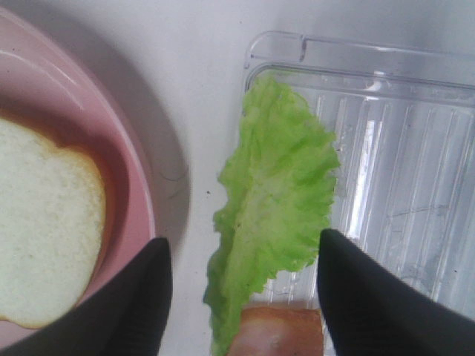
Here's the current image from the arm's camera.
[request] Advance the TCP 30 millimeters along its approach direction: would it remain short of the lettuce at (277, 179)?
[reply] Yes.
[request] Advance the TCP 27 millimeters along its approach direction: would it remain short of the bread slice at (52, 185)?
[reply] Yes.
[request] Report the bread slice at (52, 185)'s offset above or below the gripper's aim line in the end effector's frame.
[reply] Up 4 millimeters.
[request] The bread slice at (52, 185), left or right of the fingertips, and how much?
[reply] Left 82 millimeters.
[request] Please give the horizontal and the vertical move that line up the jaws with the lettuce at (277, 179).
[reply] Right 21 millimeters; up 1 millimeter.
